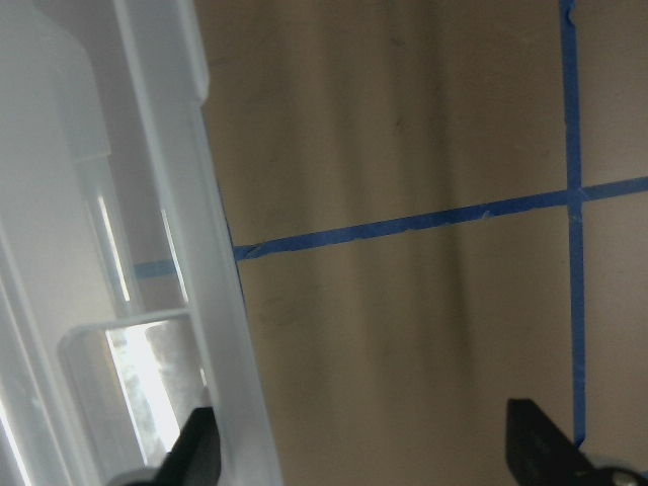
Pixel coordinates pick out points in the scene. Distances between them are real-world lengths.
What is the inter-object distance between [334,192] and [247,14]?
120 millimetres

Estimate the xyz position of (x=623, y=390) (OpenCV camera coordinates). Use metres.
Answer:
(0.224, 0.115, 0.355)

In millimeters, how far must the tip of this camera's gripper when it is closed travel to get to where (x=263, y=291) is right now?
173

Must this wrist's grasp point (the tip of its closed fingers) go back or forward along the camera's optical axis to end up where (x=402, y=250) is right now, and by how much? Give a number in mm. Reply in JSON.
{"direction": "forward", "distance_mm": 160}

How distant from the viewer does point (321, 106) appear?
29.5 cm

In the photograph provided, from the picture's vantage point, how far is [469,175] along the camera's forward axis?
1.018ft

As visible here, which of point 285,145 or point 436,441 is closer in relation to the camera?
point 285,145

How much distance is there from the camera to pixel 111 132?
286 mm

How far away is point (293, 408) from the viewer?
34.4cm

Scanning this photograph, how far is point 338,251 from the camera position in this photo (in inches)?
12.50

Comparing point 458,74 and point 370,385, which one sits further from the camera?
point 370,385

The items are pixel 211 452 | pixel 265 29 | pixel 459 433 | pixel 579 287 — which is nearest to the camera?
pixel 211 452

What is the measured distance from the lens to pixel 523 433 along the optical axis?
5.23 inches

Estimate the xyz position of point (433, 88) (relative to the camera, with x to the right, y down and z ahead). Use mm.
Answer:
(66, -96, 296)

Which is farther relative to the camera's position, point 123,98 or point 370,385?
point 370,385

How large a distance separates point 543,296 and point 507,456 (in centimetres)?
21.1

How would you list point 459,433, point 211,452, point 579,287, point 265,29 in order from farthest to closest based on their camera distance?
point 459,433
point 579,287
point 265,29
point 211,452

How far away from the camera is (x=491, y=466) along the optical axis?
0.366 m

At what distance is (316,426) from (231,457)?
15.8 centimetres

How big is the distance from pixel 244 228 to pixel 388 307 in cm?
11.4

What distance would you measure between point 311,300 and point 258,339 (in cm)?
4.7

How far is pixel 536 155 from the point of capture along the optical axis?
309 mm

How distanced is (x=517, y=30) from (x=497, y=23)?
0.014 meters

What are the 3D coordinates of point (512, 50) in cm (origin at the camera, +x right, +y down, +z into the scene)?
(11.5, -11.9, 29.3)

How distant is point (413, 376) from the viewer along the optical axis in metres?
0.343

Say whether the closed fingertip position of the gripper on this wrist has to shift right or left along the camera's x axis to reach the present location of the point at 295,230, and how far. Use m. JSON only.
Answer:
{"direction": "left", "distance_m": 0.034}

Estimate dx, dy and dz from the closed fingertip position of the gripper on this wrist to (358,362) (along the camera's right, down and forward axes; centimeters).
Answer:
(1.0, 2.9, 17.9)
